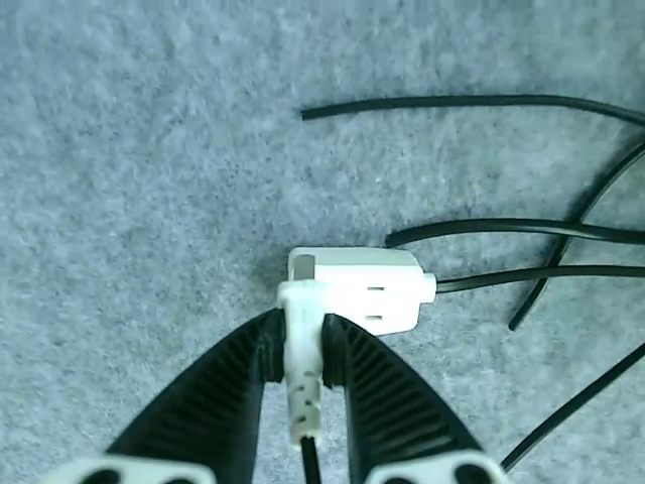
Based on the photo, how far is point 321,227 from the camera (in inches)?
7.04

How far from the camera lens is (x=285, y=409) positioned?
0.210 metres

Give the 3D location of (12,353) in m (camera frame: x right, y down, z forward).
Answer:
(-0.138, 0.048, 0.195)

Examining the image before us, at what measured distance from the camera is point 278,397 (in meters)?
0.208

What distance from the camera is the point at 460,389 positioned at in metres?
0.208

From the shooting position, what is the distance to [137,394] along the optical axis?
20.5 centimetres

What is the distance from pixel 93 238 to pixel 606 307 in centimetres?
21.1

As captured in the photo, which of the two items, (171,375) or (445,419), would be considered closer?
(445,419)

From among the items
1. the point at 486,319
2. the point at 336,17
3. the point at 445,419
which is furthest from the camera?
the point at 486,319

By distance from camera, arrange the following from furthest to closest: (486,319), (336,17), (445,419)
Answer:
(486,319)
(336,17)
(445,419)

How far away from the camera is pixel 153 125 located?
0.163 metres

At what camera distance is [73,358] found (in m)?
0.197

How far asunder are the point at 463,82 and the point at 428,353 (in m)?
0.113

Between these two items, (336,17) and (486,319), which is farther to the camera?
(486,319)

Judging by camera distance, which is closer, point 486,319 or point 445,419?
point 445,419

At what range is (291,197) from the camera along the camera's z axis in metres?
0.174

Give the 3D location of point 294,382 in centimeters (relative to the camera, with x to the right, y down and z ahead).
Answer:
(-1.1, 3.7, 12.1)

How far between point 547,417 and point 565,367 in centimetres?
2.9

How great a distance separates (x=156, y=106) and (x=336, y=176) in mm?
68

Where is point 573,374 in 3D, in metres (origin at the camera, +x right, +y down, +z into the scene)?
(0.108, 0.060, 0.206)

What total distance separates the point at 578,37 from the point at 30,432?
280 mm

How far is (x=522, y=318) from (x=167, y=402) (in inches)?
5.99

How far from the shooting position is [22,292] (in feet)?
0.607
